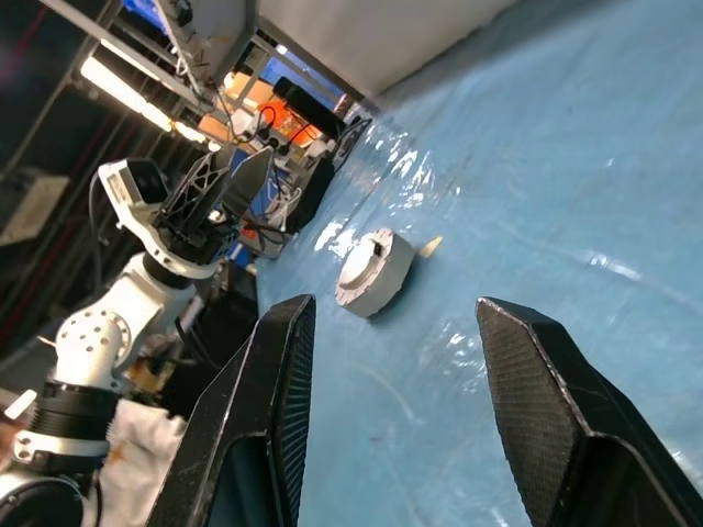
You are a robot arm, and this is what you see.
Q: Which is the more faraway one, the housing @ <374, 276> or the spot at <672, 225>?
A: the housing @ <374, 276>
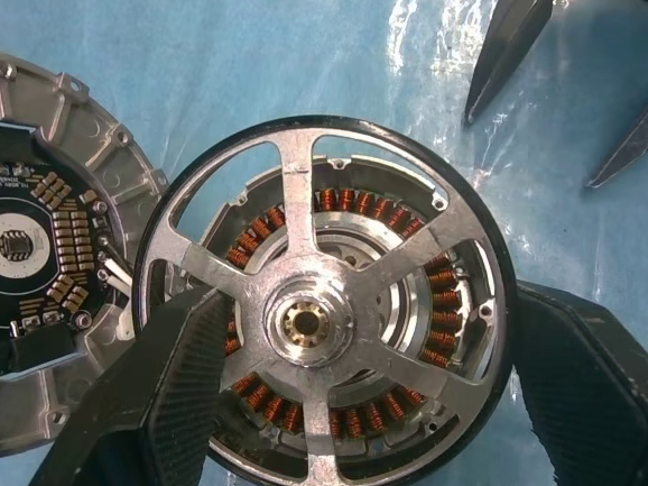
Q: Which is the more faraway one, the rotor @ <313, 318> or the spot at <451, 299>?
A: the spot at <451, 299>
